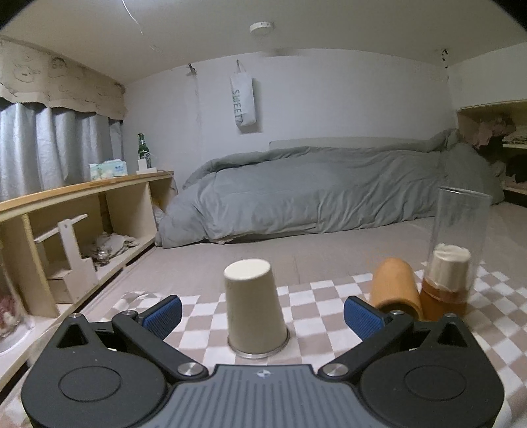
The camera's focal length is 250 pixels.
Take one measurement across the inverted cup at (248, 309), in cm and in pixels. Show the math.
True size ≈ 6.6 cm
Edge pixels: (227, 315), (279, 301)
Apparent size = √((279 − 227)² + (315 − 301)²) = 54 px
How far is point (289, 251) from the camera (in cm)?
83.9
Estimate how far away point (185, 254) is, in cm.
87.5
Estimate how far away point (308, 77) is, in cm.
116.7
